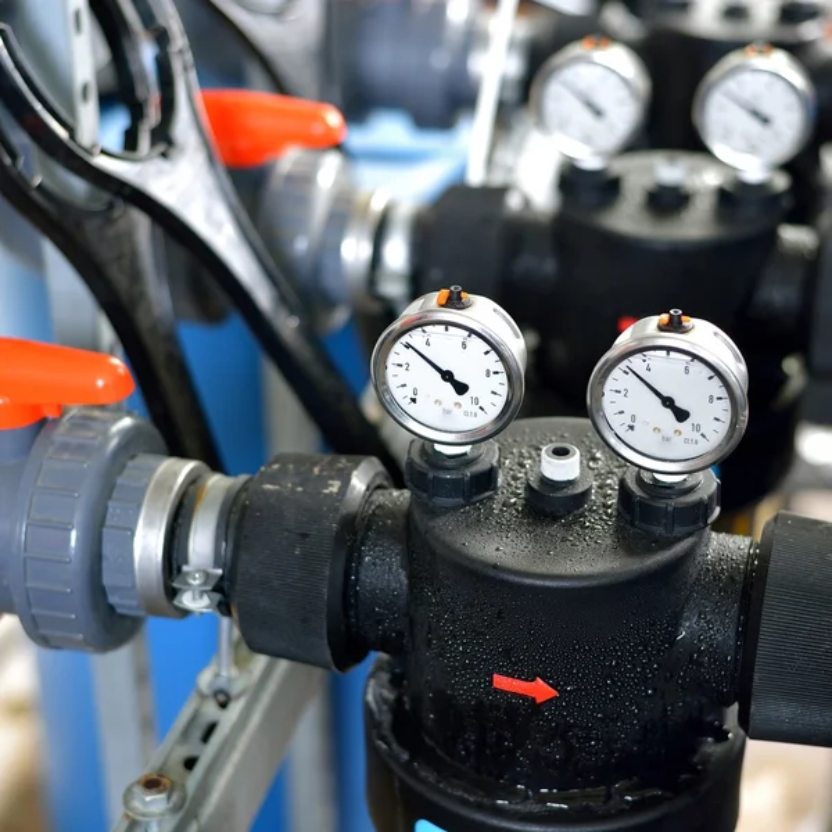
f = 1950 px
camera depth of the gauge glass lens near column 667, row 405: 84 centimetres.
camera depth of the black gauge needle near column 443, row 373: 86 centimetres.
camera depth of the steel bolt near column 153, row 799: 89 centimetres.
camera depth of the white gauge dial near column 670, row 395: 84 centimetres.
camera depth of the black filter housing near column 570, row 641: 84 centimetres.
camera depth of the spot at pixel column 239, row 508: 91 centimetres.
